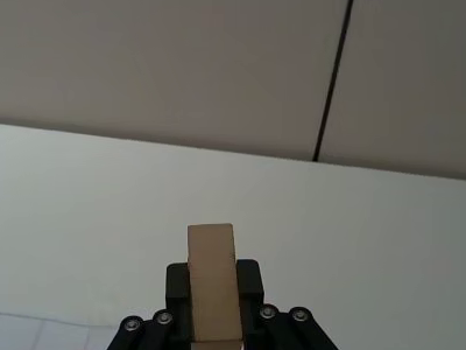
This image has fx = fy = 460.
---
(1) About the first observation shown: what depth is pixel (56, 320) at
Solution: 305 mm
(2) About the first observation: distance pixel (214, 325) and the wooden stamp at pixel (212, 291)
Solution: 11 mm
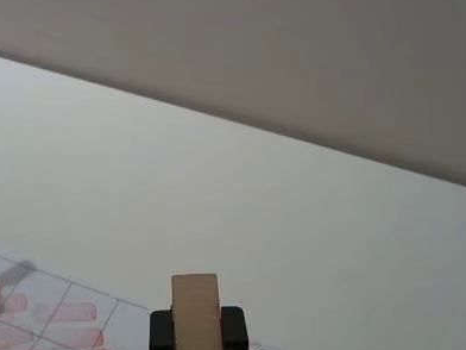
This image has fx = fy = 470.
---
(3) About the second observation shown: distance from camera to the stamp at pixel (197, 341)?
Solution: 153 mm
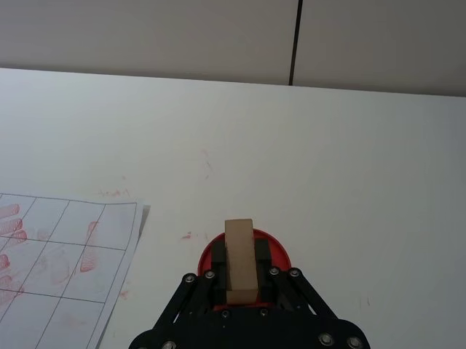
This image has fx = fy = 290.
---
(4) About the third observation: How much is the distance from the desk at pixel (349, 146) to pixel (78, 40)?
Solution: 360 mm
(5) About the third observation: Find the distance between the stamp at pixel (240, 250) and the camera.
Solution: 160 mm
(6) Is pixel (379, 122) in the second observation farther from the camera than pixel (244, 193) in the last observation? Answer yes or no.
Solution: yes
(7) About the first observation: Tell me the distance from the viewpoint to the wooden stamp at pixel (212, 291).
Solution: 158 mm
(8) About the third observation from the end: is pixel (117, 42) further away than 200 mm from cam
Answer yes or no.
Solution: yes
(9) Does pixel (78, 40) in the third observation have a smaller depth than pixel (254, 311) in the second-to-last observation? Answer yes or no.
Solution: no
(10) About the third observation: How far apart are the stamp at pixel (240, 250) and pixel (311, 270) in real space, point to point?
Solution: 86 mm
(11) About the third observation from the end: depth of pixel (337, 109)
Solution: 420 mm
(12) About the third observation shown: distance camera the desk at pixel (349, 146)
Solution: 286 mm
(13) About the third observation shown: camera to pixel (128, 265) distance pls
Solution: 220 mm
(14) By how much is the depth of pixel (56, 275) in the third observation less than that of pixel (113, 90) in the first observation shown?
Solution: 215 mm
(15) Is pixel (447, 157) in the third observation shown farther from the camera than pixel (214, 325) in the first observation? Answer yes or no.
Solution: yes
